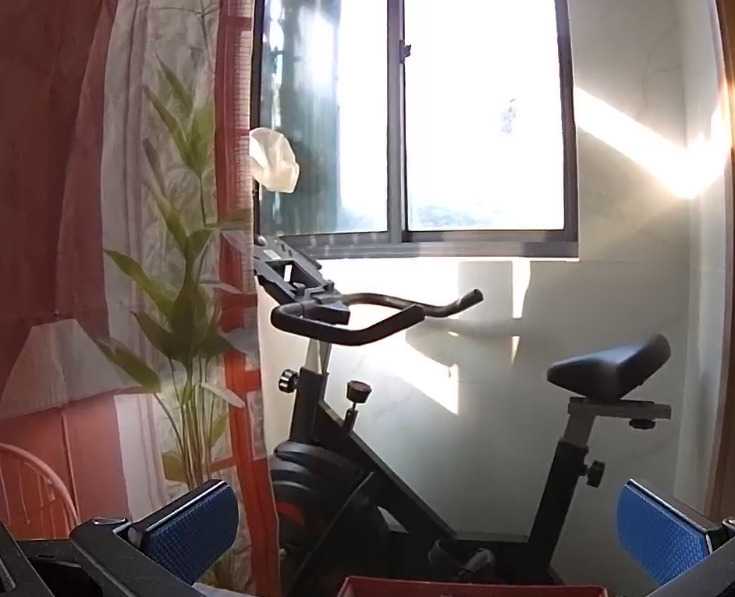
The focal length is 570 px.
**I need to know: is the point at (640, 371) over 2 metres from the camera? Write 1 for yes and 0 for no.**
0

**I need to know: is the point at (259, 135) over 3 metres from the camera? Write 1 for yes and 0 for no.**
0

**I need to know: is the point at (374, 544) over 1 metre from the camera? Write 1 for yes and 0 for no.**
1

**I need to know: is the point at (572, 403) over 2 metres from the camera? Write 1 for yes and 0 for no.**
0

**I need to know: is the point at (370, 432) over 1 metre from the camera? Write 1 for yes and 0 for no.**
1

**I need to know: is the point at (323, 399) over 0.8 metres from the camera? Write 1 for yes and 0 for no.**
1

